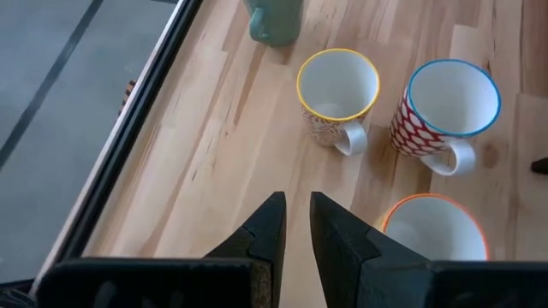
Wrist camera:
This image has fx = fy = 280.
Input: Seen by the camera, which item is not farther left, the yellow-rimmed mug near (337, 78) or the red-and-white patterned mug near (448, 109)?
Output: the red-and-white patterned mug
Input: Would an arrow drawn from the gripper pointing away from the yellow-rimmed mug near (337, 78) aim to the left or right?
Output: left
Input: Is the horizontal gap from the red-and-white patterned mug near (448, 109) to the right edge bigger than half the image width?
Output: no
